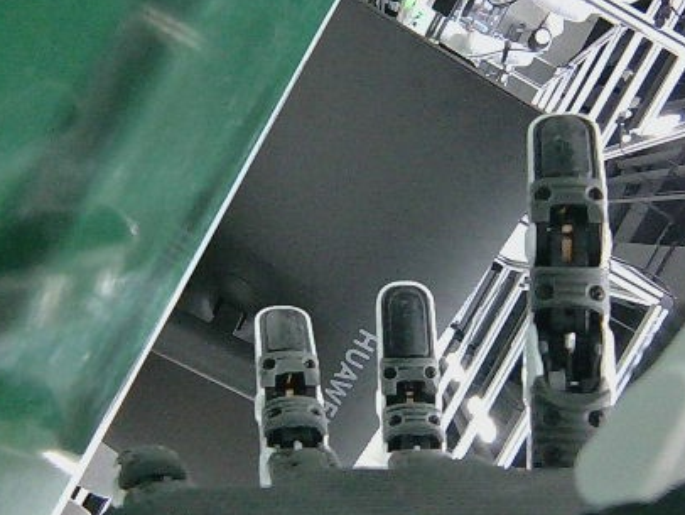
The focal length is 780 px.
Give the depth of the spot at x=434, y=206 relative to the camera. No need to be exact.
Relative to the camera, the spot at x=434, y=206 sits at a depth of 56 centimeters.
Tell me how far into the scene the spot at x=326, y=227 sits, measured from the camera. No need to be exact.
Seen from the camera, the spot at x=326, y=227 lies at a depth of 59 centimeters.
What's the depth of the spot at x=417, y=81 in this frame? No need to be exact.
The picture puts the spot at x=417, y=81 at a depth of 53 centimeters.
